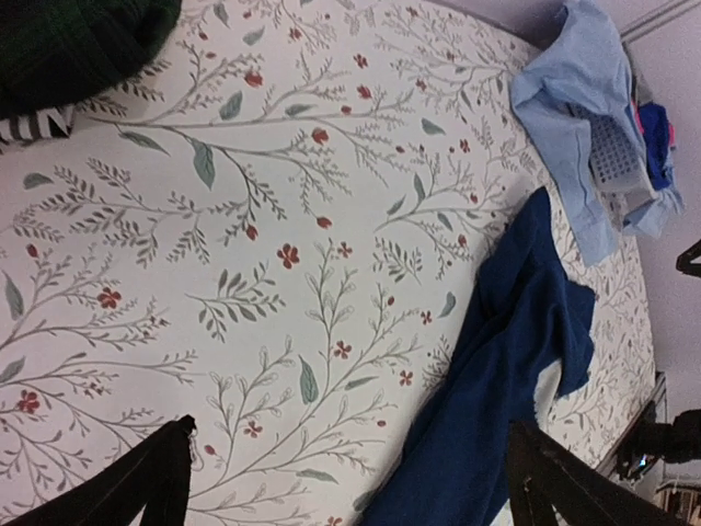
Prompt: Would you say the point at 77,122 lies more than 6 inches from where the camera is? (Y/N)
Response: Y

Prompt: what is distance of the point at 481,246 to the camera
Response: 14.1 inches

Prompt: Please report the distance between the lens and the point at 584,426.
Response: 16.1 inches

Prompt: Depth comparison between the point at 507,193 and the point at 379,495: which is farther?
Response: the point at 507,193

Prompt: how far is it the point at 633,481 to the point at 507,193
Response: 24.6 inches

